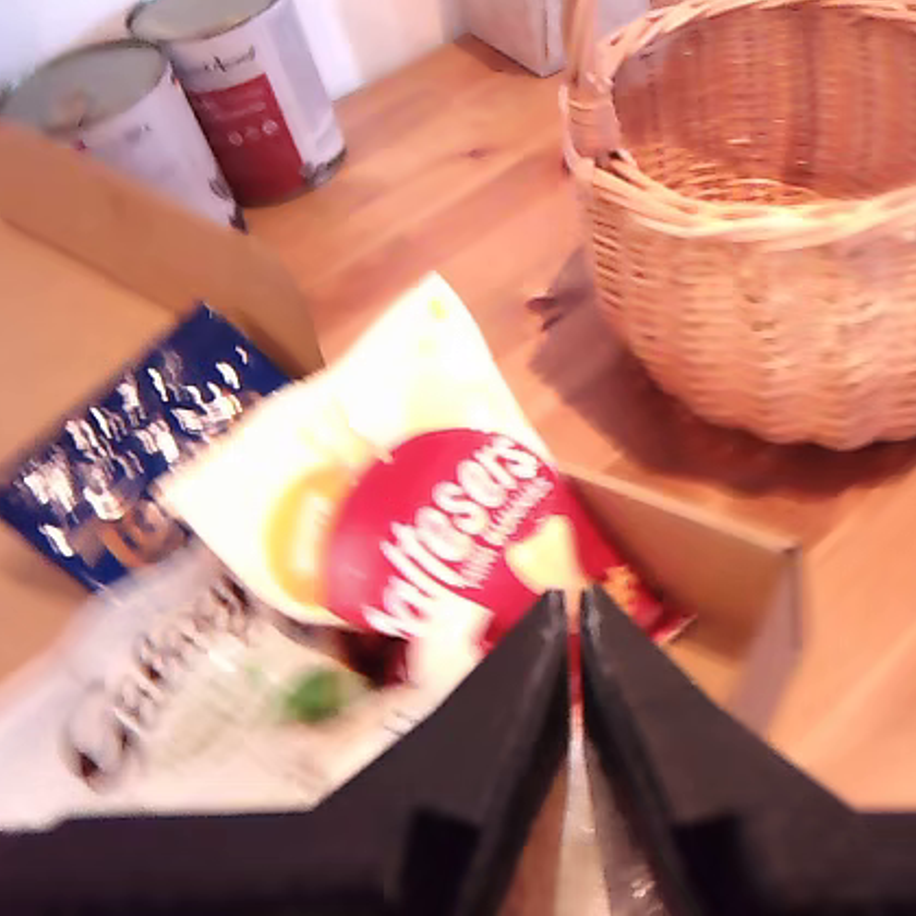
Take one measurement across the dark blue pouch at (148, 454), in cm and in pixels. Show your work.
Actual size ≈ 10.7 cm
Edge pixels: (34, 550), (267, 356)
Size in pixels = √((267 − 34)² + (550 − 356)²) = 303 px
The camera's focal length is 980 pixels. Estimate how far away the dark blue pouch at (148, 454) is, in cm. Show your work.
Depth = focal length × actual size ÷ size in pixels = 980 × 10.7 ÷ 303 = 34.6 cm
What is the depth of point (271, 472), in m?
0.334
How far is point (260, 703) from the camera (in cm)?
32.7
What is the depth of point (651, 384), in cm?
46.7
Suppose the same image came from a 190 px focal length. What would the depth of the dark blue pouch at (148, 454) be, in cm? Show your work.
Depth = focal length × actual size ÷ size in pixels = 190 × 10.7 ÷ 303 = 6.7 cm
